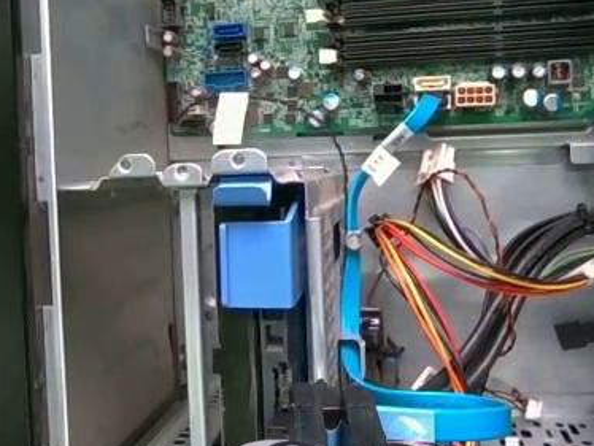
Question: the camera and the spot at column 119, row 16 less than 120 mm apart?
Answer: No

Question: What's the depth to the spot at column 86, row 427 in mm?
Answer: 246 mm

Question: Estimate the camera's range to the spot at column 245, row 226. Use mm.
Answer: 190 mm

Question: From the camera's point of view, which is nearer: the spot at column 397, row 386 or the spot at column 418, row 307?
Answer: The spot at column 418, row 307

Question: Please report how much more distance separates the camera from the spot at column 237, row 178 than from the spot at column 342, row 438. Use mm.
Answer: 48 mm

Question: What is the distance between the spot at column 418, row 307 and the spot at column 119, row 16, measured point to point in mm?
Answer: 189 mm

